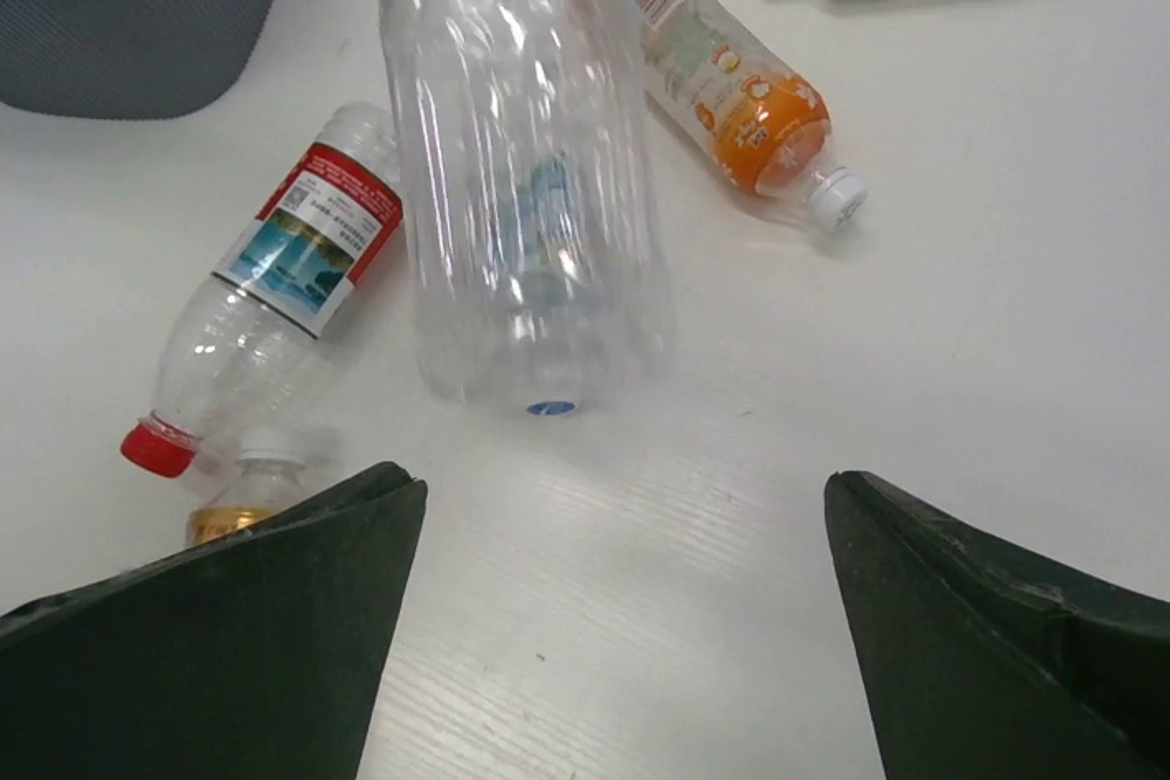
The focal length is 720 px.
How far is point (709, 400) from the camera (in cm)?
38.9
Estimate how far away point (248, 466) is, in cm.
35.2
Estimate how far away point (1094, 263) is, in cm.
39.7
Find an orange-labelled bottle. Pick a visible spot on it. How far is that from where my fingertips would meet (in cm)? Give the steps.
Where the fingertips would meet: pixel (620, 481), depth ≈ 14.9 cm
Orange-labelled bottle: pixel (742, 103), depth ≈ 37.3 cm
Ahead = object depth - fingertip depth = 37.3 - 14.9 = 22.4 cm
Right of the fingertips ≈ 6.1 cm
Down from the fingertips ≈ -17.1 cm
Distance = √(ahead² + right² + down²) = √(22.4² + 6.1² + (-17.1)²) = 28.8 cm
